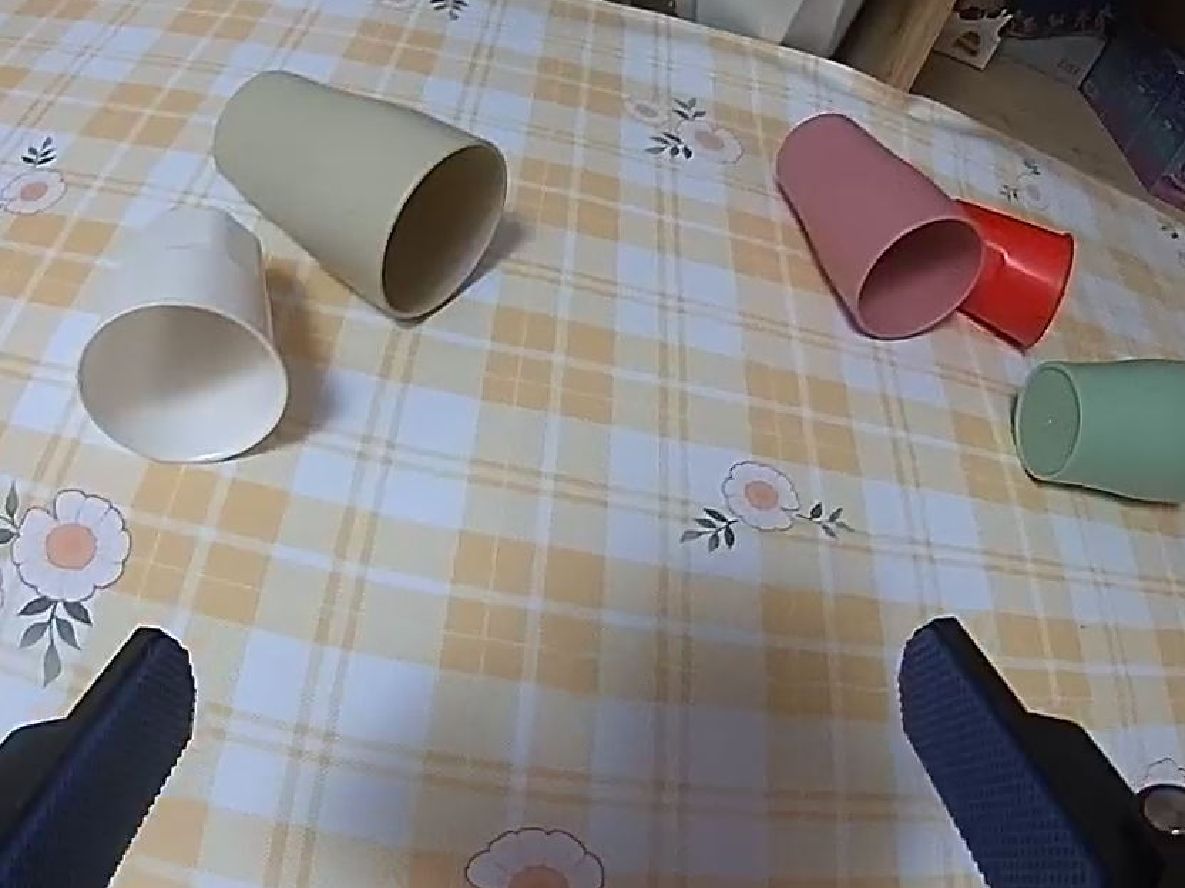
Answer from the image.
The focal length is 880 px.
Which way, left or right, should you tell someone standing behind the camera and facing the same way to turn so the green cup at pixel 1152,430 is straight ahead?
right
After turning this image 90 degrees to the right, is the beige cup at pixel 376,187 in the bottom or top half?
top
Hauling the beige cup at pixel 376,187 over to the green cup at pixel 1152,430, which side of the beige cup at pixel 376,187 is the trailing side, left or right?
left
